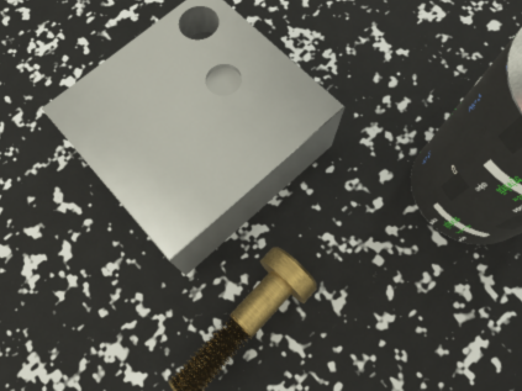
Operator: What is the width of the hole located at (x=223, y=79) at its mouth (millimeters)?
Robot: around 19 mm
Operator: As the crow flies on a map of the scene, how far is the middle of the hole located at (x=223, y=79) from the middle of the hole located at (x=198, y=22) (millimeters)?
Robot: around 39 mm
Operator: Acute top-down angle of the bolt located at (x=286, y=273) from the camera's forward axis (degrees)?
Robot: around 44°
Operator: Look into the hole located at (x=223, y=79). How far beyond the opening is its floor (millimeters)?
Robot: around 3 mm
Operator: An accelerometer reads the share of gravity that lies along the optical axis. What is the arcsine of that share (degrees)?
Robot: around 73°
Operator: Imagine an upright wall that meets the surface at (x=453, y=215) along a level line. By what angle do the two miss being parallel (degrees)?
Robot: around 0°
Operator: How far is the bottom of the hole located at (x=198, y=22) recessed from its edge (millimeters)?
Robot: around 23 mm
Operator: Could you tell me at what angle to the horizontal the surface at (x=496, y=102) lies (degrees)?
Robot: around 90°
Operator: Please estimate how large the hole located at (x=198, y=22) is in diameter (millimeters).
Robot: around 22 mm
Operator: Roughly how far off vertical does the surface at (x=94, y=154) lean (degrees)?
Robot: around 90°
